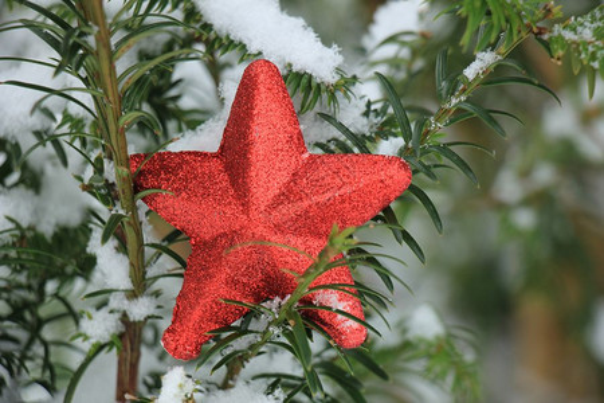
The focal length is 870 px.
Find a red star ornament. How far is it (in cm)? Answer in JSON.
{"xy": [262, 211], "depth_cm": 31.0}
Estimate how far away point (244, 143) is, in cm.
31.2
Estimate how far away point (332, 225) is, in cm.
30.9
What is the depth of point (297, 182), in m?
0.308
